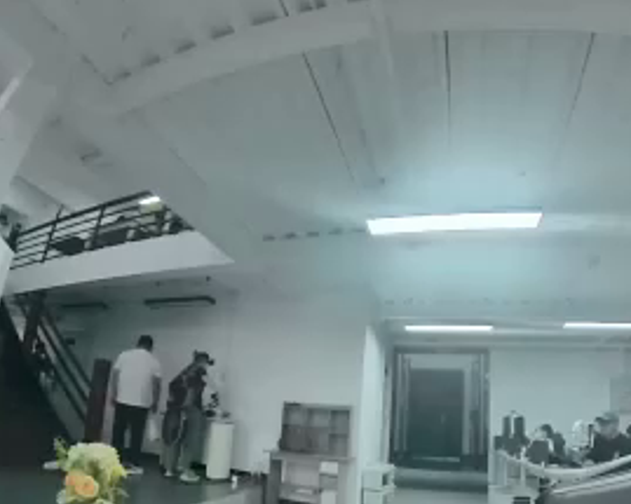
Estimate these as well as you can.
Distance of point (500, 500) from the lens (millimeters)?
2583 mm.

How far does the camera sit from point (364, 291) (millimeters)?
4598 mm.

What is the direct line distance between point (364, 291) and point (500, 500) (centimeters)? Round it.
298 cm.

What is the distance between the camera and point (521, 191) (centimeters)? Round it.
258 cm.

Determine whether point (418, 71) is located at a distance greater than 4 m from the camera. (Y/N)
N.

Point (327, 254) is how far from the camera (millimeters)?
3935 mm.

